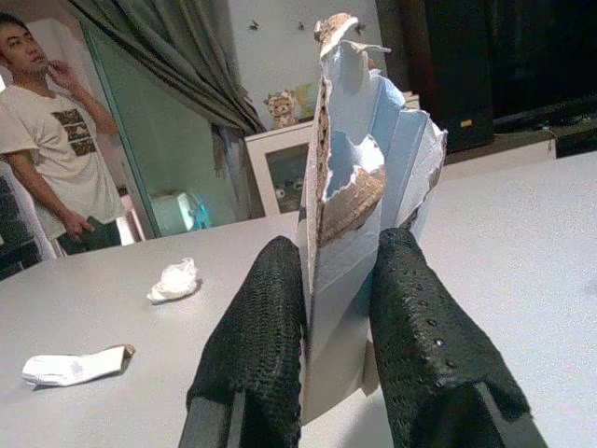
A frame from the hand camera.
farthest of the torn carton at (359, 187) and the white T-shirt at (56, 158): the white T-shirt
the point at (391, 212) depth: 98mm
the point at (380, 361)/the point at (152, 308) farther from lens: the point at (152, 308)
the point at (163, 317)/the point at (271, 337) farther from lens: the point at (163, 317)
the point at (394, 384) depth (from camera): 66mm
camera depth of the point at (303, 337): 80mm
